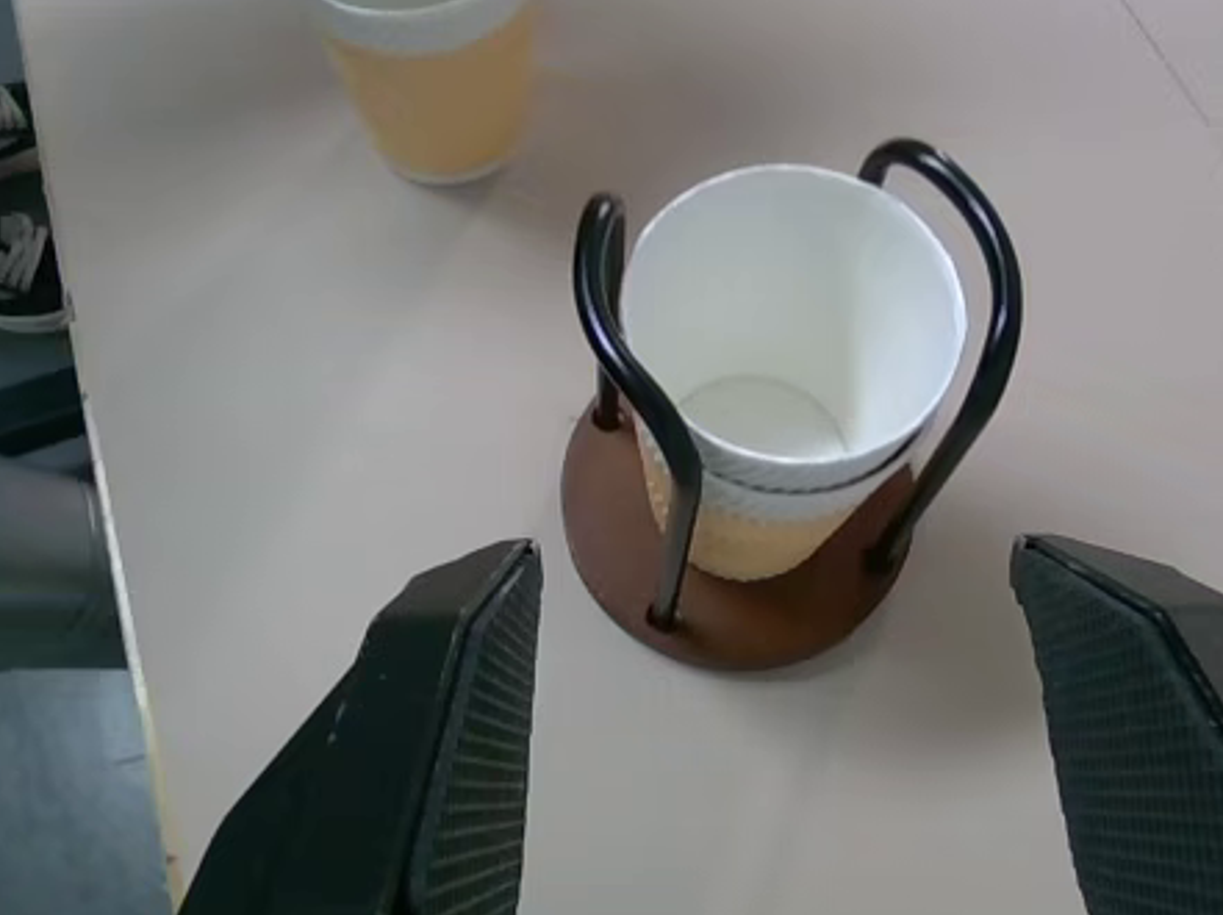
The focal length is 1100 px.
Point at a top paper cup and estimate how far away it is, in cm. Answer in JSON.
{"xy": [791, 295], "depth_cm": 27.7}
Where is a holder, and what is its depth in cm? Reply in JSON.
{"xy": [705, 619], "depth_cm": 30.3}
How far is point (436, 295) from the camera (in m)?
0.352
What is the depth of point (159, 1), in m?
0.389
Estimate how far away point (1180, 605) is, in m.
0.078
